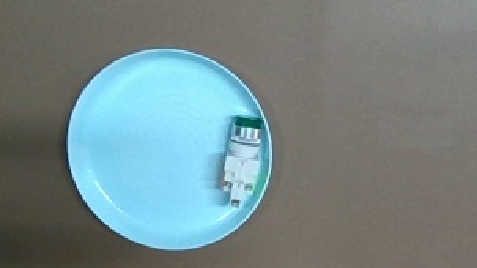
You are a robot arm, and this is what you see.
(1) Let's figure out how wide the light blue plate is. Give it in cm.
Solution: 18.5
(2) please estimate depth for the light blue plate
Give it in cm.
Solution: 55.8
